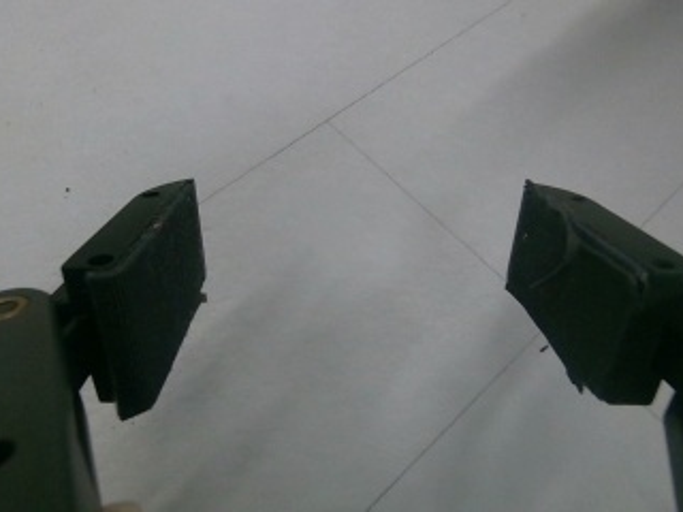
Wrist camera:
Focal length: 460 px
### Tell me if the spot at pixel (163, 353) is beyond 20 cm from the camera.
no

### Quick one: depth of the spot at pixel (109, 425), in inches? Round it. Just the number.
4

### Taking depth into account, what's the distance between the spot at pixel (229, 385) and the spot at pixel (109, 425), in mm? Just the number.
30

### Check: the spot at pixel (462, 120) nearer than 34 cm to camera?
yes

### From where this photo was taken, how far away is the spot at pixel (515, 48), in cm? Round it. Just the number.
18

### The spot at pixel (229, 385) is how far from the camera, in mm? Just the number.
117

